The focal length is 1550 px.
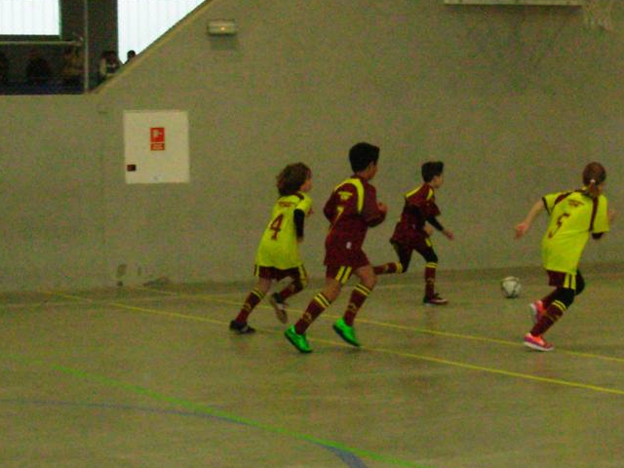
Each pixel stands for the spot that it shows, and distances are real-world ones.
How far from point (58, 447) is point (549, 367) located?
4516mm

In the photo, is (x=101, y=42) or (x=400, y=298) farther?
(x=101, y=42)

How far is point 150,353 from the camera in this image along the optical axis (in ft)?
44.0

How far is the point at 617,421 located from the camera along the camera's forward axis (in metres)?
9.59

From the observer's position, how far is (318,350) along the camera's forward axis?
44.0 ft

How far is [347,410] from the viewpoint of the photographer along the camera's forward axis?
10.2 metres

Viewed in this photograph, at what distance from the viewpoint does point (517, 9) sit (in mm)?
21892

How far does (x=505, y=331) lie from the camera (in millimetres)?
14660

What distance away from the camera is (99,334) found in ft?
48.8

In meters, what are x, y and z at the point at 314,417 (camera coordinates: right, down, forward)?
(0.02, 1.18, 9.94)

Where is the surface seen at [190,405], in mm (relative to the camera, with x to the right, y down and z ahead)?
(-821, 1160, 10568)

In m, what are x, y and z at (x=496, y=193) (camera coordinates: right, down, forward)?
(2.62, -0.57, 21.87)

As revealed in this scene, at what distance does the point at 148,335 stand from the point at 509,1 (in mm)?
8689

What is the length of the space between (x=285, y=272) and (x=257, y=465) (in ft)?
19.3

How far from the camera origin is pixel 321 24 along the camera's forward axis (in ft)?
68.5

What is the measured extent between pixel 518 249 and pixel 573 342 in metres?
8.47

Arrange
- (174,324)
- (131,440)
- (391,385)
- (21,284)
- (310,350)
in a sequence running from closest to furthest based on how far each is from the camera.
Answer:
(131,440) → (391,385) → (310,350) → (174,324) → (21,284)

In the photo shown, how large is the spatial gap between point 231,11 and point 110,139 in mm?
2348

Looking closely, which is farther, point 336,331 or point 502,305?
point 502,305

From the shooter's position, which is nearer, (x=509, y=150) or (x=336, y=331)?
(x=336, y=331)

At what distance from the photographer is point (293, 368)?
40.4ft

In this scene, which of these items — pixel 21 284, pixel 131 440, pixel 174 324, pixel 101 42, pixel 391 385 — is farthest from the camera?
pixel 101 42

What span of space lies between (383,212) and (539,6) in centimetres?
988
